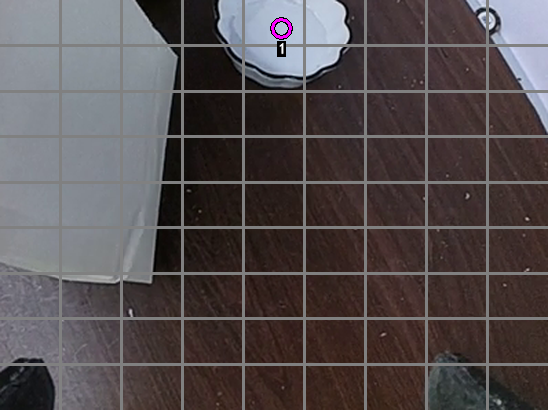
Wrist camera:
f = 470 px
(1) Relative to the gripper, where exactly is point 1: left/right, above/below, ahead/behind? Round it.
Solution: 5 cm to the right; 0 cm up; 43 cm forward.
